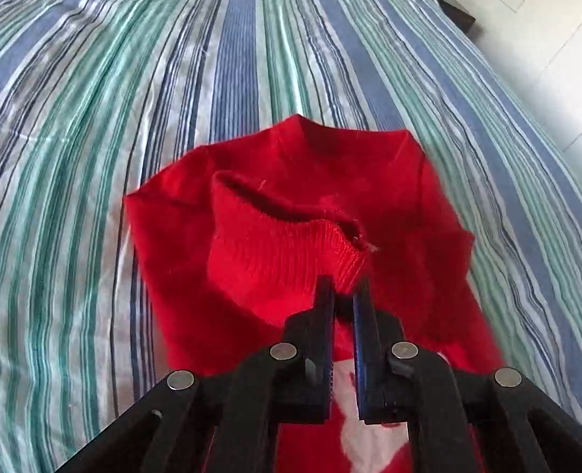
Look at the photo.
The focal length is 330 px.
Operator: Estimate, in the real 3D scene, the distance from pixel (106, 283) to pixel (505, 71).
Robot: 1856 mm.
Operator: For this image, determine the depth of pixel (202, 367).
Robot: 205 mm.
Operator: Compare the depth of pixel (467, 92) and pixel (538, 321); which is closer to the camera?
Robot: Pixel (538, 321).
